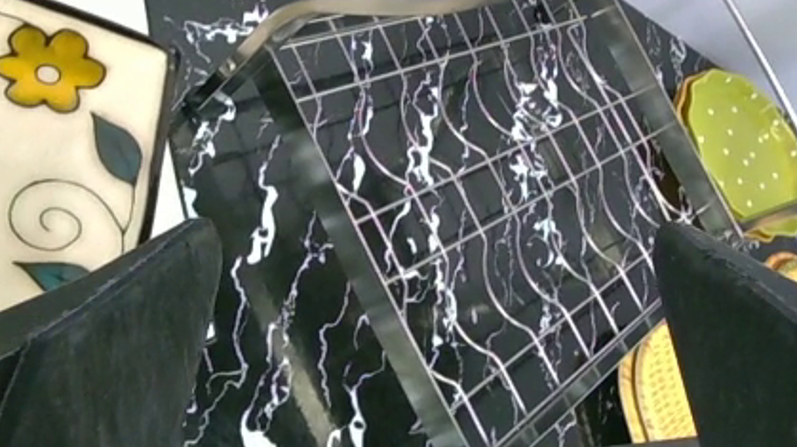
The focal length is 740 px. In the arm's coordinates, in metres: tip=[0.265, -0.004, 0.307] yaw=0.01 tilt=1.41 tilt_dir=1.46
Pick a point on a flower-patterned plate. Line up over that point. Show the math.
Flower-patterned plate: pixel (2, 113)
Going straight down, the gripper lands at: (76, 405)
Error right in the image: about -0.072 m
Error up in the image: about 0.124 m
Image right, in the arm's axes = (cos(yaw), sin(yaw)) = (cos(0.01), sin(0.01)) = (1.000, 0.010)
Image up, in the arm's axes = (-sin(yaw), cos(yaw)) = (-0.010, 1.000)
Move = error right * image right + error up * image up = -0.072 * (1.000, 0.010) + 0.124 * (-0.010, 1.000) = (-0.073, 0.123) m
New position = tip + move = (0.265, -0.004) + (-0.073, 0.123) = (0.192, 0.119) m
Distance to move = sqrt((-0.073)^2 + 0.123^2) = 0.143 m
Lined up already (within 0.02 m)? 0.143 >= 0.02, so no
